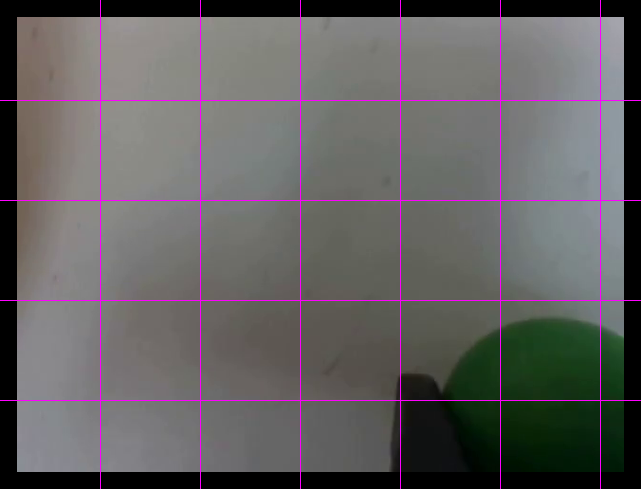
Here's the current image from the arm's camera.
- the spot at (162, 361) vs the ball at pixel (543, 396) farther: The spot at (162, 361).
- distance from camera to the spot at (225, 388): 0.147 meters.
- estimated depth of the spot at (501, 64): 0.136 meters.
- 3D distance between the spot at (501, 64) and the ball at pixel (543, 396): 0.078 meters.
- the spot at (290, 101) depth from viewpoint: 0.138 meters.
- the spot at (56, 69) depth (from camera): 0.138 meters.
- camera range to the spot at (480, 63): 0.136 meters.
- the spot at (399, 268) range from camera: 0.143 meters.
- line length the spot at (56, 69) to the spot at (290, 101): 0.056 meters.
